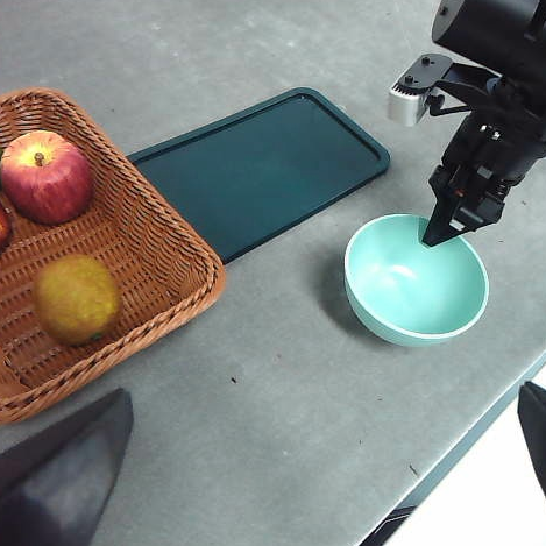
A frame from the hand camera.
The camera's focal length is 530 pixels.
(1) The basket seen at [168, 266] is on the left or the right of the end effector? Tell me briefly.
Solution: Left.
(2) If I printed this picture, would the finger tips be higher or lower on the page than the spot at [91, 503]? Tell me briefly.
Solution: In the picture, the finger tips appear higher than the spot at [91, 503].
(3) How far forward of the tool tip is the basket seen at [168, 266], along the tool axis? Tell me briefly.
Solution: Still 12.4 inches.
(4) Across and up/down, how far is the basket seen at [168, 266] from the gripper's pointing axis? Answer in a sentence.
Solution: You'd move 5.3 inches left and 3.1 inches down.
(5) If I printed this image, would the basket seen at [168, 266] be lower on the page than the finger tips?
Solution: No.
